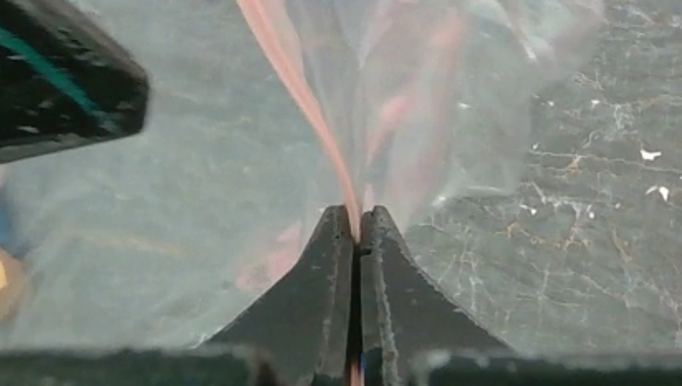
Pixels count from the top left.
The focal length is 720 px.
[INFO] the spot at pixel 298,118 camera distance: 46.0 centimeters.
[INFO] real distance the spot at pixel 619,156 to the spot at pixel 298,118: 19.7 centimeters.
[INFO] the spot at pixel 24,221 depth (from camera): 46.0 centimeters.
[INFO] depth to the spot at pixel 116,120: 13.1 centimeters.
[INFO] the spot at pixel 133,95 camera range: 13.0 centimeters.
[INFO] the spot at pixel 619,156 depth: 40.6 centimeters.
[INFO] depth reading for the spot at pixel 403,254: 11.6 centimeters.
